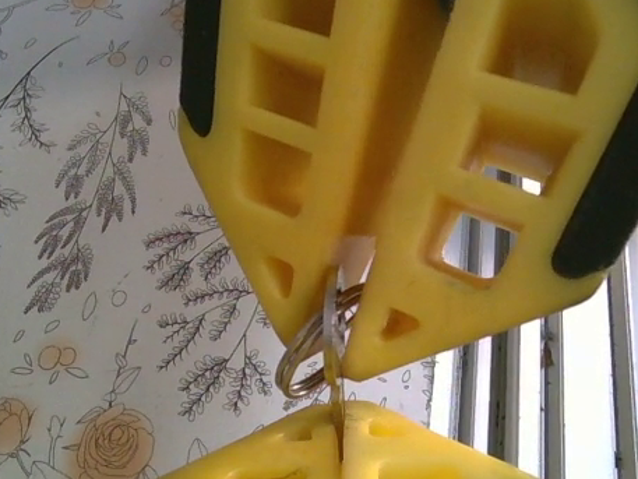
depth at the surface at 239,23 - 0.07 metres
the surface at 601,313 depth - 0.23 metres
the surface at 147,250 distance from lens - 0.22 metres
distance from camera to the surface at 94,134 - 0.24 metres
the surface at 34,62 z-depth - 0.25 metres
far object the surface at 298,196 vs the surface at 212,229 - The surface at 212,229
real distance the surface at 212,229 to the surface at 147,250 - 0.03 metres
